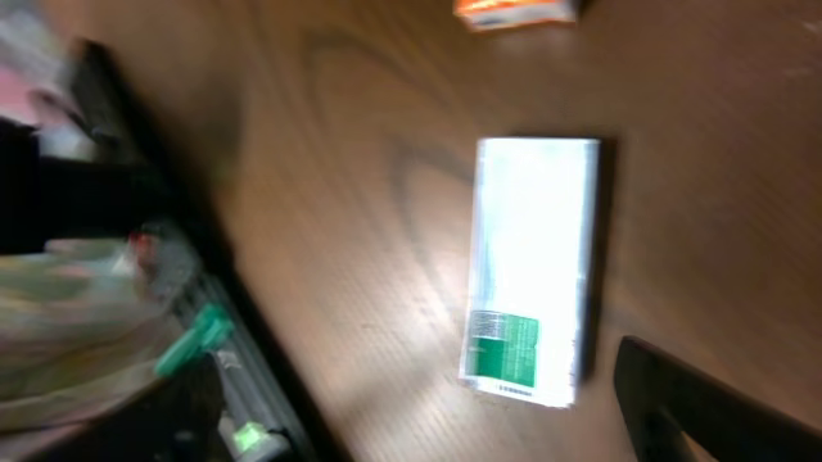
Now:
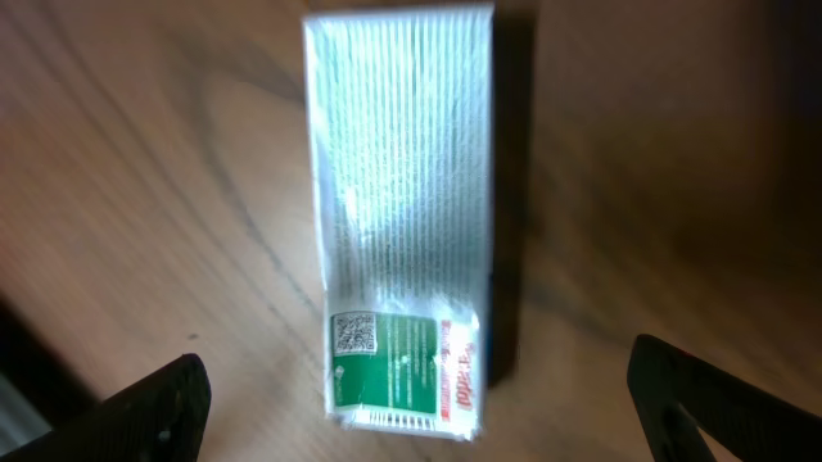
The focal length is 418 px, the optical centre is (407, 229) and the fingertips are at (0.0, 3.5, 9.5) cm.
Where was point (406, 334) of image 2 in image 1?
[518, 329]
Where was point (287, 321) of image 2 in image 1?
[431, 320]
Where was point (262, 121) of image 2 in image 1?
[440, 189]
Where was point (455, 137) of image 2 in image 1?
[567, 211]
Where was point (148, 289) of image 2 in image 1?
[341, 290]
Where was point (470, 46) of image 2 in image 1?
[581, 160]
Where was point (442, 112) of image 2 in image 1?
[560, 196]
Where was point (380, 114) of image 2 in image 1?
[521, 192]
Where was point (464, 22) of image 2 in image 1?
[579, 147]
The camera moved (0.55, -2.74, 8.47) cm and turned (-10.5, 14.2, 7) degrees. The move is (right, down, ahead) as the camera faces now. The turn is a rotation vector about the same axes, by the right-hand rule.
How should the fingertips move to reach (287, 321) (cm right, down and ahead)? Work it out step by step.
In image 1: (431, 320)
Lens distortion: small
Corrected for the turn = (431, 320) rotated by (10.5, -14.2, -7) degrees = (333, 245)
Shift in y = 245 - 321 = -76 px
Pixels from centre = 245 - 229 = 16 px
Depth = (focal length · move down - pixels from centre · move ahead) / shift = (418 · (-2.74) - 16 · 8.47) / (-76) = (-1145.32 - 135.52) / (-76) = -1280.84 / (-76) = 16.9 cm
Right of the camera = (x - centre x) · depth / focal length = (287 - 407) · 16.9 / 418 = -4.9 cm
Down from the camera = (y - centre y) · depth / focal length = (321 - 229) · 16.9 / 418 = 3.7 cm
From the fingertips = (right, down, depth) - fingertips = (-4.9, 3.7, 16.9) - (0.0, 3.5, 9.5) = (-4.9, 0.2, 7.4) cm
Between the fingers? no
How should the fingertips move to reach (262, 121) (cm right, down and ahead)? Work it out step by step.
In image 1: (440, 189)
Lens distortion: small
Corrected for the turn = (440, 189) rotated by (10.5, -14.2, -7) degrees = (325, 111)
Shift in x = 325 - 262 = 63 px
Pixels from centre = 325 - 407 = -82 px
Depth = (focal length · move right - pixels from centre · move ahead) / shift = (418 · 0.55 - (-82) · 8.47) / 63 = (229.9 - (-694.54)) / 63 = 924.44 / 63 = 14.7 cm
Right of the camera = (x - centre x) · depth / focal length = (262 - 407) · 14.7 / 418 = -5.1 cm
Down from the camera = (y - centre y) · depth / focal length = (121 - 229) · 14.7 / 418 = -3.8 cm
From the fingertips = (right, down, depth) - fingertips = (-5.1, -3.8, 14.7) - (0.0, 3.5, 9.5) = (-5.1, -7.3, 5.2) cm
Between the fingers? no
